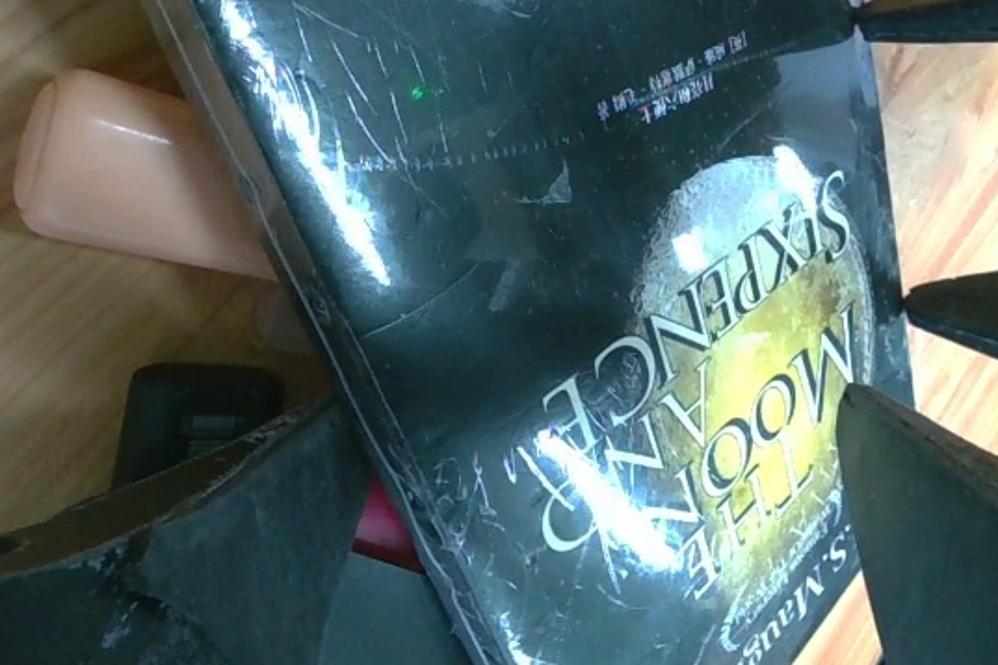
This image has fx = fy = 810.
To center on the book seen at x=525, y=62, the arm must translate left.
The book seen at x=525, y=62 sits 13 centimetres from the camera.
